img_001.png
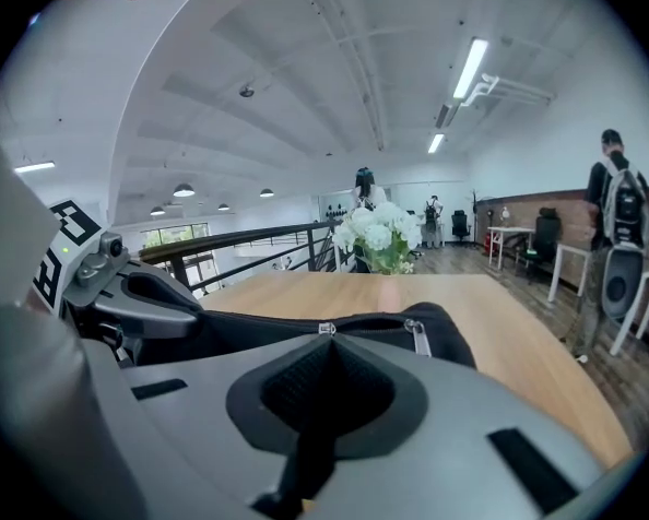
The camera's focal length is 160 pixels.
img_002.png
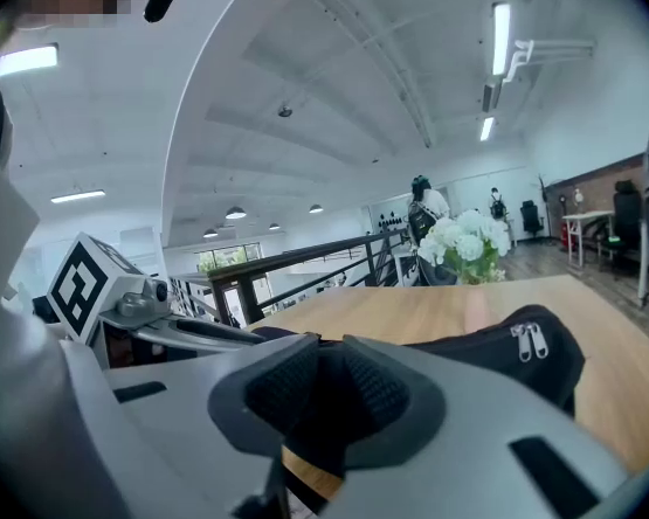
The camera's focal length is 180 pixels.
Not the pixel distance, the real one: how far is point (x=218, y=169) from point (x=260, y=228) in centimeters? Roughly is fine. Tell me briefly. I'd say 281 centimetres.
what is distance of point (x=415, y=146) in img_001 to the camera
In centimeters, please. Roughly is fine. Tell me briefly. Roughly 424 centimetres.
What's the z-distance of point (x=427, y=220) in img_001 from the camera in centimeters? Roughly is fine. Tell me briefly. Around 426 centimetres.
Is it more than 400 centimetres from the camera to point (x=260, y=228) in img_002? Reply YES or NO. YES.
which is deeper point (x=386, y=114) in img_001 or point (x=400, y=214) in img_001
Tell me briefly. My answer is point (x=386, y=114) in img_001.
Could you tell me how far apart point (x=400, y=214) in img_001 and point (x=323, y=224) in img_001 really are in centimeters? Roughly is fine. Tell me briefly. ~197 centimetres
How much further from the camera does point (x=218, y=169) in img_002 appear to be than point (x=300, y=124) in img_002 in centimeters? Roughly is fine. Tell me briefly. The gap is 62 centimetres.
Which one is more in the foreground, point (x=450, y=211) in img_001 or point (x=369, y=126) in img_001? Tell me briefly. Point (x=369, y=126) in img_001, it seems.
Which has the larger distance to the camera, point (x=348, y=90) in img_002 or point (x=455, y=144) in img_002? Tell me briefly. It's point (x=455, y=144) in img_002.
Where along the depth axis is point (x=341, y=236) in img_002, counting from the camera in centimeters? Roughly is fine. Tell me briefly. 595 centimetres or so.
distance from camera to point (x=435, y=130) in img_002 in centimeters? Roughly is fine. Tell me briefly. Depth: 351 centimetres.
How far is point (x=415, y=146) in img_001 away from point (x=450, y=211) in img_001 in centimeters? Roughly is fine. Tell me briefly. It's about 239 centimetres.
